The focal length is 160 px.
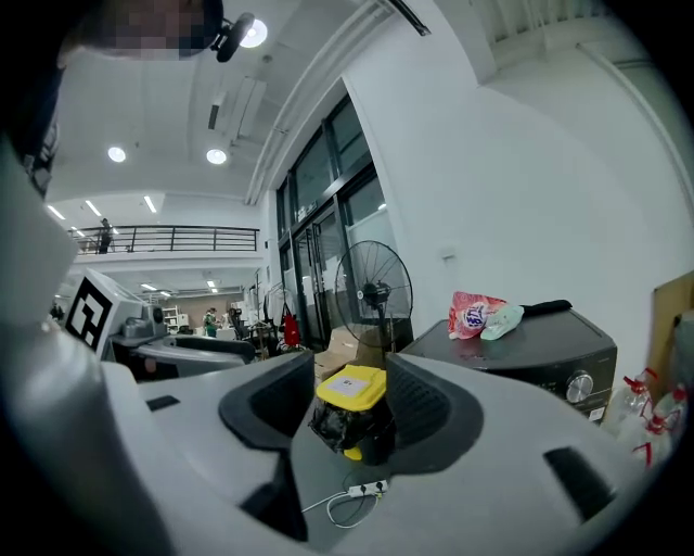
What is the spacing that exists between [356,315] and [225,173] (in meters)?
5.243

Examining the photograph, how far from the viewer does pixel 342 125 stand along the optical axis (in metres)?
2.471

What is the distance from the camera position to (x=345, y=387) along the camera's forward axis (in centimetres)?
79.2

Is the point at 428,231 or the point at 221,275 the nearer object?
the point at 428,231

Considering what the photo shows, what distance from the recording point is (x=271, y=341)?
2.949m

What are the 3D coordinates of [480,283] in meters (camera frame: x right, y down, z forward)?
(0.828, 0.072, 0.854)

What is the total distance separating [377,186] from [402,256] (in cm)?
120.6

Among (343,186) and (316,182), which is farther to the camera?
(316,182)

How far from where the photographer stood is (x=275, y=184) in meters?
4.371

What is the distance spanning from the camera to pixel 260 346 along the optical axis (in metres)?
2.797

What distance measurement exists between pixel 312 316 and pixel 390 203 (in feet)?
7.989

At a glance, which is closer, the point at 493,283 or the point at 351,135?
the point at 493,283

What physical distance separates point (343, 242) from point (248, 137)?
392.0 cm

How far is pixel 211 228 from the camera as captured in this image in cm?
381.9

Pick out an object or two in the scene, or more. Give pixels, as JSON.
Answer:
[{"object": "machine", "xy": [543, 353]}]

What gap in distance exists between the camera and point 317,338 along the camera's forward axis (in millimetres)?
2897

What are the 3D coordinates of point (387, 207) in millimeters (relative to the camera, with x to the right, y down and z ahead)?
(342, -565, 1349)

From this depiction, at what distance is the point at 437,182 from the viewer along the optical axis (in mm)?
1017
